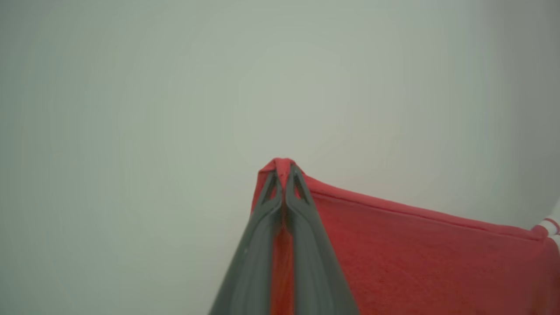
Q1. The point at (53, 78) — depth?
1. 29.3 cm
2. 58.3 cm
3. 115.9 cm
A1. 1.

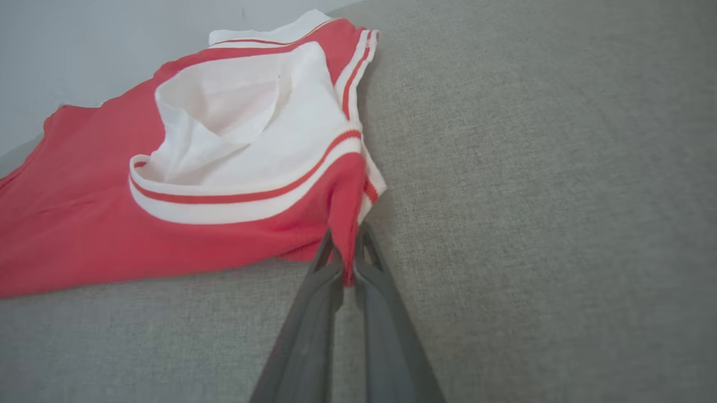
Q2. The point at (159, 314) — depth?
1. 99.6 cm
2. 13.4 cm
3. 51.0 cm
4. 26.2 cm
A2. 2.

